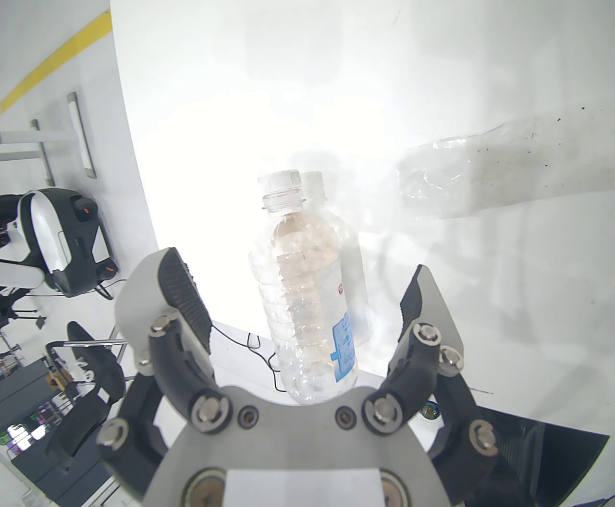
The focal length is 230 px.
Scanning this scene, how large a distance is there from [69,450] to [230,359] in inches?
34.66

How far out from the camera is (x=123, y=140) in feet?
3.68

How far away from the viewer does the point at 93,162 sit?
4.186 feet

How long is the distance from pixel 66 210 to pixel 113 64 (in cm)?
86.2

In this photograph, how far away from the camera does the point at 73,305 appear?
2084mm

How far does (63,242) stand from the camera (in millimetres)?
1254

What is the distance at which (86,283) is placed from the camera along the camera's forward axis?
1410 mm

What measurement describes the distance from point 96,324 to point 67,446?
4.135 feet

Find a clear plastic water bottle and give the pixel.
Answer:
(303,297)

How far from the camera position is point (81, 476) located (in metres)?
1.62

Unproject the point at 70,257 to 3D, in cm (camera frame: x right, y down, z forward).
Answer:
(-137.1, 1.1, 129.4)

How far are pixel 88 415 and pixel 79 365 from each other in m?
0.29

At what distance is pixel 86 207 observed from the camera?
1361mm

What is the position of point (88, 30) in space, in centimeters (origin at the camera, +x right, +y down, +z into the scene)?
(-103.4, -110.3, 96.4)

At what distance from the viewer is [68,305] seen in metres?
2.12
